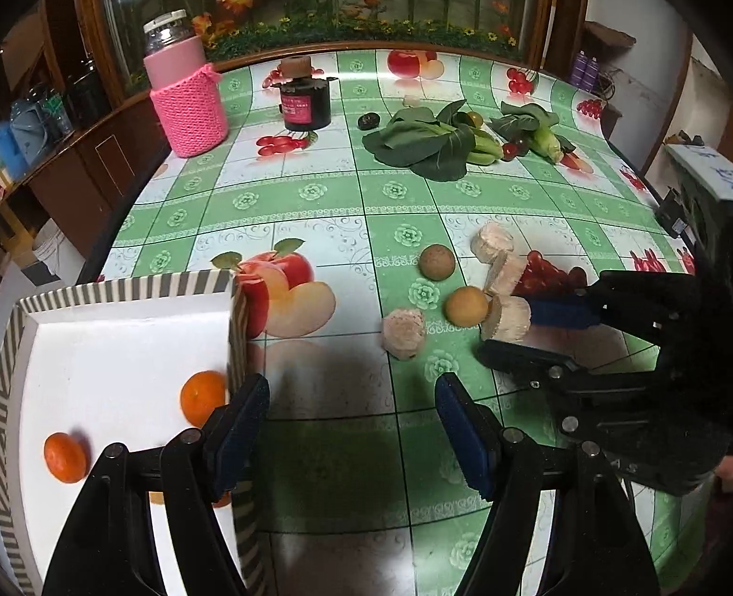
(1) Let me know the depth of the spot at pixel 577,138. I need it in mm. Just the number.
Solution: 361
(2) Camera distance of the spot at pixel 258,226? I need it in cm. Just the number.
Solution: 20.3
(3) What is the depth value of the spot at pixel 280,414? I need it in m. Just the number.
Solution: 0.135
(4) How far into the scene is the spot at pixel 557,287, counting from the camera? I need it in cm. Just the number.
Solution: 18.2
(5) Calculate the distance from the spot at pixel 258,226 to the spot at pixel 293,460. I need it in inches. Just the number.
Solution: 6.4
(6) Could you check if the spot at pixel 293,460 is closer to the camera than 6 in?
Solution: Yes.
